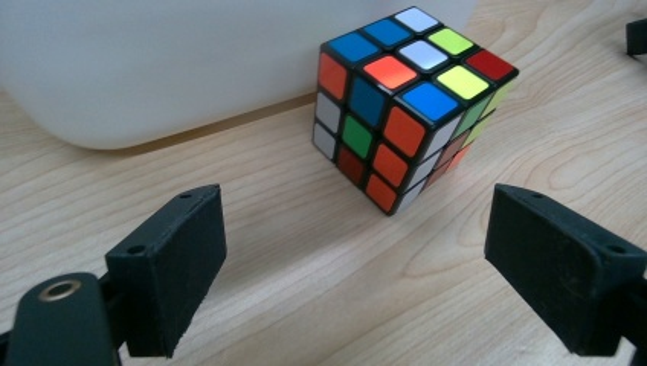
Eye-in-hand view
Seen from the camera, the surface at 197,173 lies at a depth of 15.3 centimetres.
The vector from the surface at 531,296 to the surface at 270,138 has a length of 12.9 centimetres.
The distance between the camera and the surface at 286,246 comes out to 13.7 centimetres.
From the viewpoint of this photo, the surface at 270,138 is 17.0 centimetres away.
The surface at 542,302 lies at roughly 7.6 centimetres from the camera.
